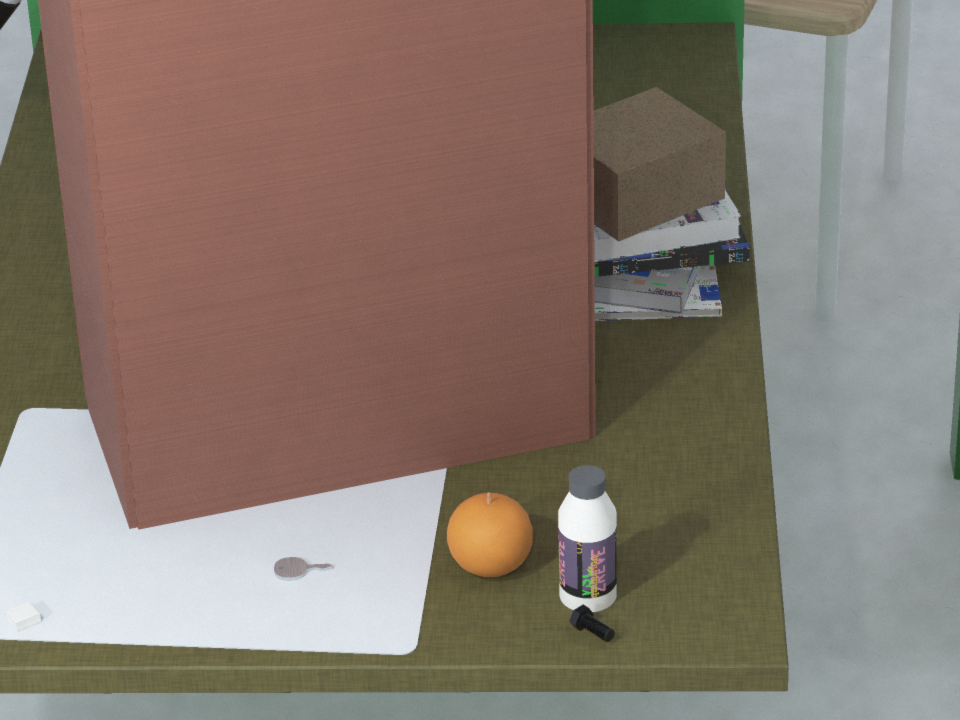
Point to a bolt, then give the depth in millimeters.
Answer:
[590, 623], 2597 millimeters

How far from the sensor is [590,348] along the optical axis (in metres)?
2.780

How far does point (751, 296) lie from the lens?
3.018 metres

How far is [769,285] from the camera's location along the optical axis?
428.7 centimetres

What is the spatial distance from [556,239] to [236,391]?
0.303 metres

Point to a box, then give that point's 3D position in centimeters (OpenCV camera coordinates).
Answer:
[653,163], at (16.3, -18.4, 295.3)

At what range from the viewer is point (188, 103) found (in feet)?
8.279

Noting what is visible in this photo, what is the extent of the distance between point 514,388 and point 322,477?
0.610ft

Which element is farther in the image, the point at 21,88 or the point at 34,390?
the point at 21,88

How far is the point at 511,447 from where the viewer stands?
9.218ft

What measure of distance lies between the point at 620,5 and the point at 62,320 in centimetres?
79.4

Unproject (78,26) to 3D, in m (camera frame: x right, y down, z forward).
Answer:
(-0.314, -0.260, 2.461)

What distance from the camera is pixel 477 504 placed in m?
2.648

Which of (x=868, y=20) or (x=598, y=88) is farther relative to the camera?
(x=868, y=20)

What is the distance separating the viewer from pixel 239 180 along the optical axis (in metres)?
2.576

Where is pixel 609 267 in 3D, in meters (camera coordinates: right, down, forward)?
(0.123, -0.088, 2.997)

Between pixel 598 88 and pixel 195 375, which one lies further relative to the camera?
pixel 598 88

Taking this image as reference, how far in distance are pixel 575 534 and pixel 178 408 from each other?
0.363 m

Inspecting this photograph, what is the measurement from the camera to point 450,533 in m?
2.652
